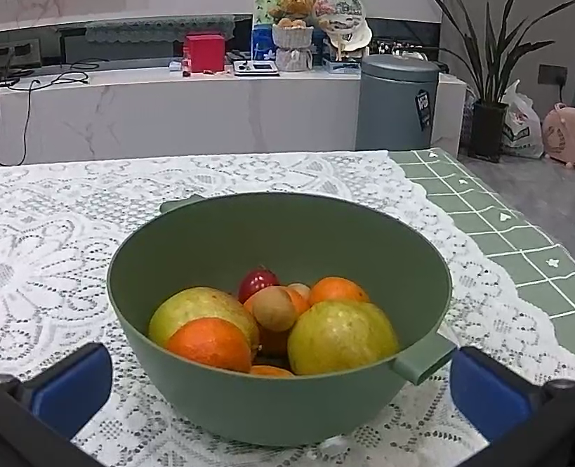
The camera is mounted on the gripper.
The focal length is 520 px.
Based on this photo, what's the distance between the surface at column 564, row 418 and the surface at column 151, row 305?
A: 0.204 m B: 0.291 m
B: 0.291 m
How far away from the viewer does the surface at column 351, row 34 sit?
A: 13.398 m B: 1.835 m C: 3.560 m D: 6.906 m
B: 1.835 m
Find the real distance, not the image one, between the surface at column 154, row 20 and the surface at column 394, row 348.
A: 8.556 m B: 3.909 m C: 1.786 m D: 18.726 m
C: 1.786 m
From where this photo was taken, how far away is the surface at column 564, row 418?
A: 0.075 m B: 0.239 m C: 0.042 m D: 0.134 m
A: 0.075 m
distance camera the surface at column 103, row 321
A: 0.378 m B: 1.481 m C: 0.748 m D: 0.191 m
A: 0.378 m
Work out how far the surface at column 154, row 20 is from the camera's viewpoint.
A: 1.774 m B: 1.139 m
A: 1.774 m
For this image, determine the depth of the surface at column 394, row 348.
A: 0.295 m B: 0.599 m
A: 0.295 m
